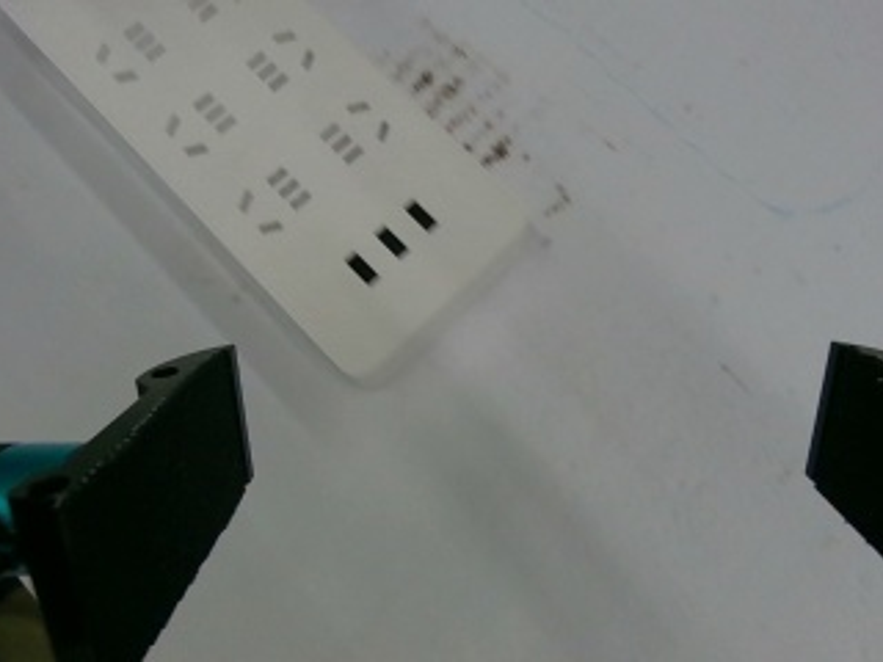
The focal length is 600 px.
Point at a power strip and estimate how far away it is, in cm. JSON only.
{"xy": [368, 224], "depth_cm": 21.0}
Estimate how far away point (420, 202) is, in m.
0.212
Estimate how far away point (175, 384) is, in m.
0.080
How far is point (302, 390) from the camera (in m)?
0.225
